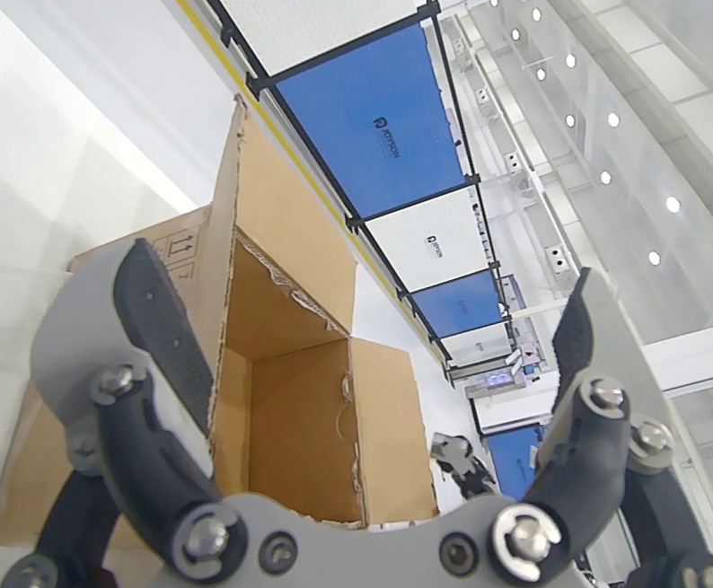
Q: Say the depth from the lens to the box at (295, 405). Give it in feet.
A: 1.9 feet
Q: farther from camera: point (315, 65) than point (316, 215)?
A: yes
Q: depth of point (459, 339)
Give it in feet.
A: 18.0 feet
